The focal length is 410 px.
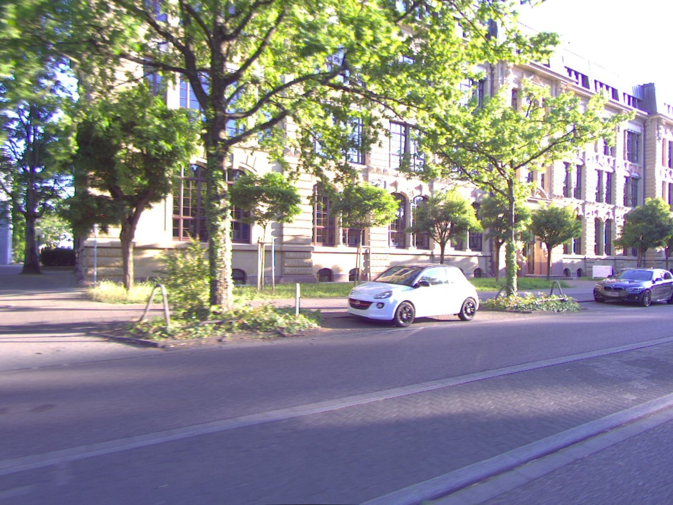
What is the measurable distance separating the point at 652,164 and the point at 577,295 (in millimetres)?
37714

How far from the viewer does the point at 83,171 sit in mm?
12579

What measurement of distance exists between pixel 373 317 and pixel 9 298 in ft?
36.8

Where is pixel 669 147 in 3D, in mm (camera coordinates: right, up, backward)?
(37525, 11385, -49172)

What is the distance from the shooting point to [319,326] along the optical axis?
29.2 feet

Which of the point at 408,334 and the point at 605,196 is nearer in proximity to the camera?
the point at 408,334

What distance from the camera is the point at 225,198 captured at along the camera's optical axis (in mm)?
8786

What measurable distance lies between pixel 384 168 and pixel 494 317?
16.3 metres

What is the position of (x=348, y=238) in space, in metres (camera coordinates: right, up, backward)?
(0.73, 0.86, -26.74)

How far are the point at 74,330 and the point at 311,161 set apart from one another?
7.57 metres

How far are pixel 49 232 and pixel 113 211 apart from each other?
71.5m

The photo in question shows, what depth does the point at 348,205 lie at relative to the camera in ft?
59.1

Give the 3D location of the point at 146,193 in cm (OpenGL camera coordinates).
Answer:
(-622, 186, -1322)

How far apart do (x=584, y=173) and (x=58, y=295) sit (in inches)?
1687

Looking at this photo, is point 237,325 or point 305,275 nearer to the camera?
point 237,325

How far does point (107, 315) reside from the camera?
9.65m

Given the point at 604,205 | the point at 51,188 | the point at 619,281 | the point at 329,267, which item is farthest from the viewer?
the point at 604,205

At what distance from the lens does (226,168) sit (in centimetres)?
872

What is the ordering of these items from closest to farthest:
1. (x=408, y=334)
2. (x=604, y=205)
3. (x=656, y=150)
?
1. (x=408, y=334)
2. (x=604, y=205)
3. (x=656, y=150)

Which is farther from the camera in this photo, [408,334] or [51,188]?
[51,188]

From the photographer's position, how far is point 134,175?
13.4m

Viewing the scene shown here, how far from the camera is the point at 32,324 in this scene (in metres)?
8.23

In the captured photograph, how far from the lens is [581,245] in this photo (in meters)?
40.1
